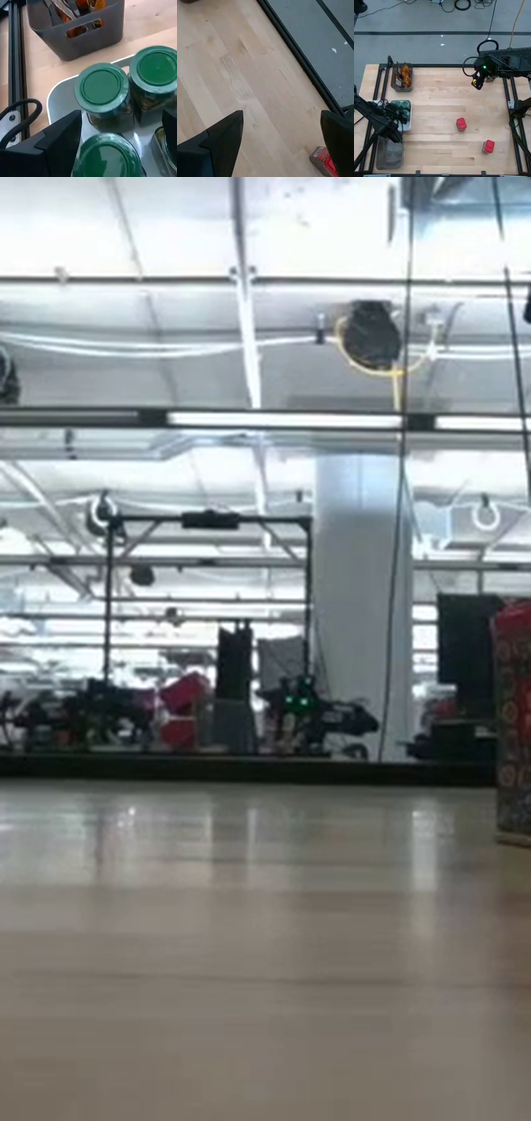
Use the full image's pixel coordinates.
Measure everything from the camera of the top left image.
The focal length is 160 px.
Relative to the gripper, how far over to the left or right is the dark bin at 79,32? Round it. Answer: left 2 inches
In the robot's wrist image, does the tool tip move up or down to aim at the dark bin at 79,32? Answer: up
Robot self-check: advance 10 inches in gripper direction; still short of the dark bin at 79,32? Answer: no
